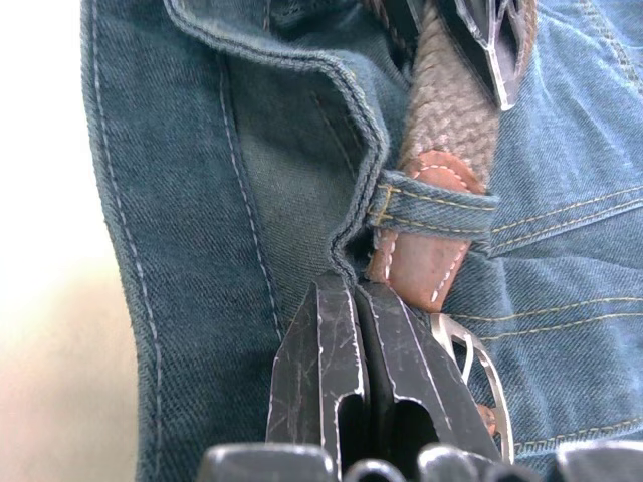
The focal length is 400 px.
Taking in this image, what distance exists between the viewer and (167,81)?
114 millimetres

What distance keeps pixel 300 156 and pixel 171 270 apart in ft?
0.161

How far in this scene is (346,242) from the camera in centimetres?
10.1

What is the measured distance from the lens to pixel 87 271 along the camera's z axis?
9.8 cm

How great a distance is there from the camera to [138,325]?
0.091 meters

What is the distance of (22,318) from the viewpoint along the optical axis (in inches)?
3.68

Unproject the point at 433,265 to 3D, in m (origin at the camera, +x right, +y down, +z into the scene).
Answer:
(0.028, 0.006, 0.098)

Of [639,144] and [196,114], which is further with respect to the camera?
[639,144]

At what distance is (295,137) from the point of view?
4.64 inches

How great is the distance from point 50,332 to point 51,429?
0.85 inches

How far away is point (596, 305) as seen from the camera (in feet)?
0.392

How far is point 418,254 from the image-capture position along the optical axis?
0.319ft

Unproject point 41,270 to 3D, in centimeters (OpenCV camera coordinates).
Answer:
(-6.9, 0.8, 9.7)

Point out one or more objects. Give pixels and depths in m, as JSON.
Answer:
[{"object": "silver buckle", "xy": [472, 367], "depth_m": 0.100}]

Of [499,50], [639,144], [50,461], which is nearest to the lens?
[50,461]

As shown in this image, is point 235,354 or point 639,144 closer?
point 235,354

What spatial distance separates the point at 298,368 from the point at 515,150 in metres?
0.116
